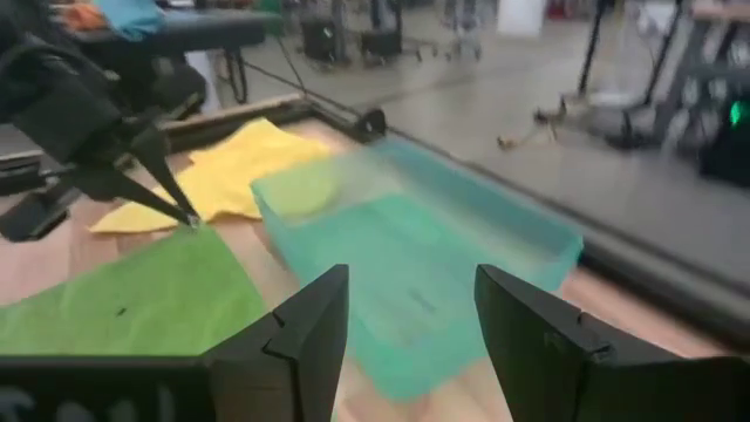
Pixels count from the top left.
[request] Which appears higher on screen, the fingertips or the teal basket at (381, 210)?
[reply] The teal basket at (381, 210)
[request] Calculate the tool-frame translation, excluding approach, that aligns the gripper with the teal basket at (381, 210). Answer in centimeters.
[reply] 0.5 cm left, then 9.9 cm down
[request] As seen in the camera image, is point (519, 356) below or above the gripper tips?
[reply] Below
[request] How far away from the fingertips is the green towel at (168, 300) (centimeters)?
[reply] Approximately 29.4 cm
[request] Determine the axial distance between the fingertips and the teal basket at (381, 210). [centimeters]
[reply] Approximately 32.7 cm
